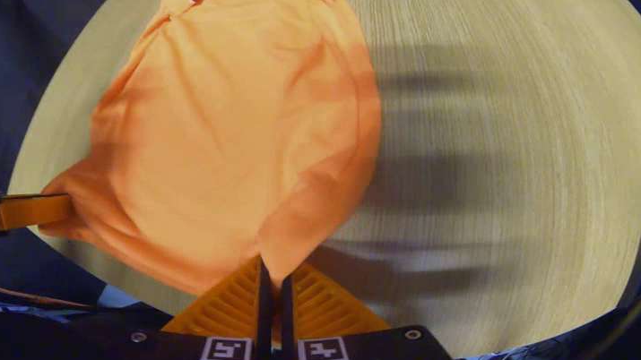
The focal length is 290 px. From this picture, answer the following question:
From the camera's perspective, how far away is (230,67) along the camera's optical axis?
22.1cm

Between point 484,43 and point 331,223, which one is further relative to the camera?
point 484,43

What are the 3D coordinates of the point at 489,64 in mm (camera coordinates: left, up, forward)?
(-132, 89, 172)

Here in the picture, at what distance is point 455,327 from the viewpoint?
0.449 ft

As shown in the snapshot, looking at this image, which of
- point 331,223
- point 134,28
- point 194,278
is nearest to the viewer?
point 331,223

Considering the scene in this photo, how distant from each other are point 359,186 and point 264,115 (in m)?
0.091

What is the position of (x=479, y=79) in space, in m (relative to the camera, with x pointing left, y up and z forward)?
(-0.118, 0.075, 0.173)

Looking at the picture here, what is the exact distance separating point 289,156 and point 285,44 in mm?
114

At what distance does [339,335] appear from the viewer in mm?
89

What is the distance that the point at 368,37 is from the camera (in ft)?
0.669

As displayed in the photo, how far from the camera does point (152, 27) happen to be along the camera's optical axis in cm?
26.7

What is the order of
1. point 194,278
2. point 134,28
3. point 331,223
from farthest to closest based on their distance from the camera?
1. point 134,28
2. point 194,278
3. point 331,223

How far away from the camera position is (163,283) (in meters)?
0.184

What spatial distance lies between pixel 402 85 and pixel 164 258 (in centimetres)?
22.3

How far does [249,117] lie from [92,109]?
0.242 metres

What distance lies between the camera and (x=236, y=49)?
22.7 cm

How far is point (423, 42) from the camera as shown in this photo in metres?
0.191

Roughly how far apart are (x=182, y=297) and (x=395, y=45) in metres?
0.270

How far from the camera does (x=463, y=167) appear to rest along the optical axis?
0.531 ft

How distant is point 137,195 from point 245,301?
16.1 cm

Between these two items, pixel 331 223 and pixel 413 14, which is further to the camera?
pixel 413 14

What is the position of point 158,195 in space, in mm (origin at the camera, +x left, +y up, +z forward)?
(127, -18, 201)
